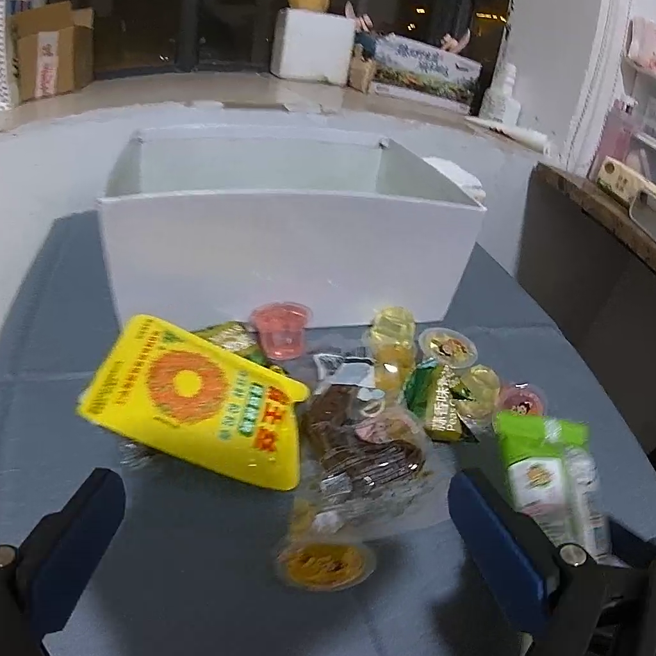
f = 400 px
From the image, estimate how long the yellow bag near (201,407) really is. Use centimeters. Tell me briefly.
That's around 13cm.
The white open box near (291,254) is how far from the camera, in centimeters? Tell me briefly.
Looks like 27cm.
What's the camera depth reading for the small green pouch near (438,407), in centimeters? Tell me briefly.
24cm or so.
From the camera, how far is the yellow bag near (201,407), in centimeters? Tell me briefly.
22cm.
